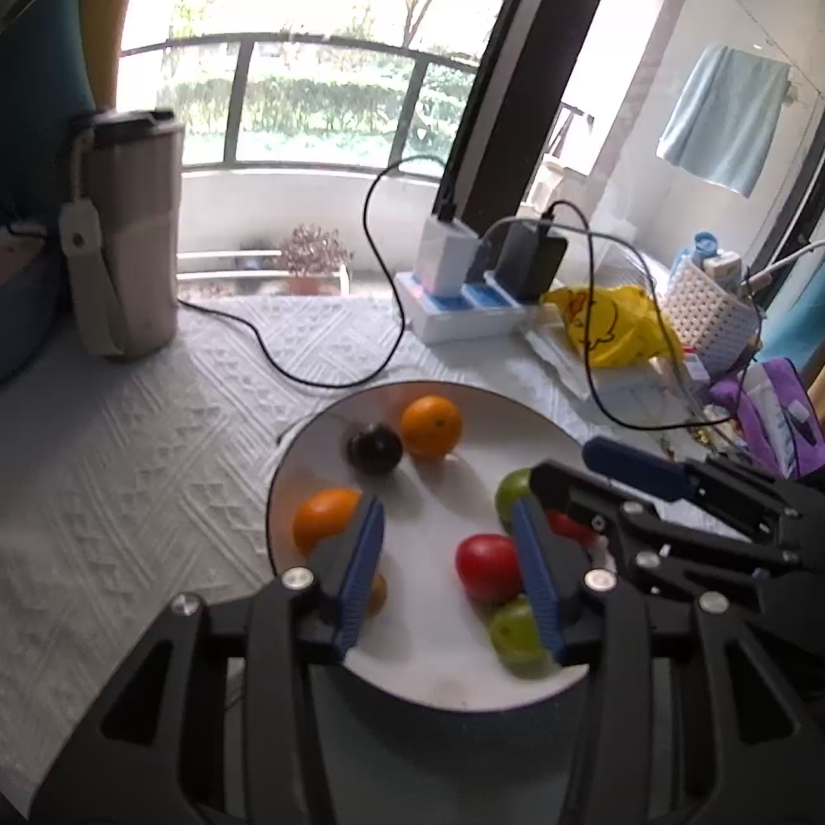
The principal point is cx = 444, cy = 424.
Please state where the dark plum is relative to the camera as three numbers (x, y, z) in mm, using axes x right, y down, z forward.
(-34, 19, 185)

